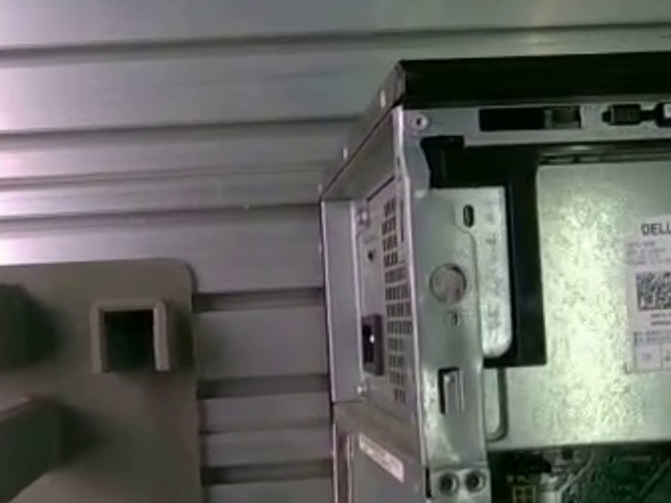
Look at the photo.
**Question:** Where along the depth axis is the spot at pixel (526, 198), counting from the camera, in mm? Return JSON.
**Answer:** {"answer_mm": 209}

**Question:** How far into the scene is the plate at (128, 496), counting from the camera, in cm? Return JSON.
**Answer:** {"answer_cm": 34.0}

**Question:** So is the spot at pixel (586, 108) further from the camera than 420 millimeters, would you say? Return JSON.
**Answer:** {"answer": false}

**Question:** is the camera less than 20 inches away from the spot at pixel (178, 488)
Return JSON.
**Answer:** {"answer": true}

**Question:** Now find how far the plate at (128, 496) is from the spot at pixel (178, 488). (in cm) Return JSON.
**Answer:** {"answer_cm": 2.3}

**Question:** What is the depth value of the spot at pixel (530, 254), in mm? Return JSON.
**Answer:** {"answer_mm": 207}

